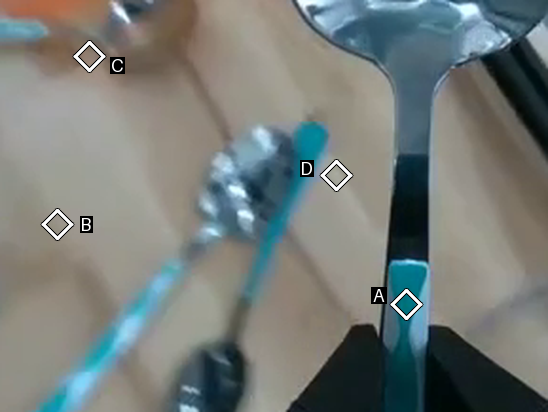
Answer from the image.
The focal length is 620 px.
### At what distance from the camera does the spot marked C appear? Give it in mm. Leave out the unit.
353

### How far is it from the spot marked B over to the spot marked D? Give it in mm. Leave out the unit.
145

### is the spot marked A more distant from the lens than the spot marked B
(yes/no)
no

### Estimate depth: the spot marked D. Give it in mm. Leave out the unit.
321

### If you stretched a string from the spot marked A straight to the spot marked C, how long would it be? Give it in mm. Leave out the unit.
298

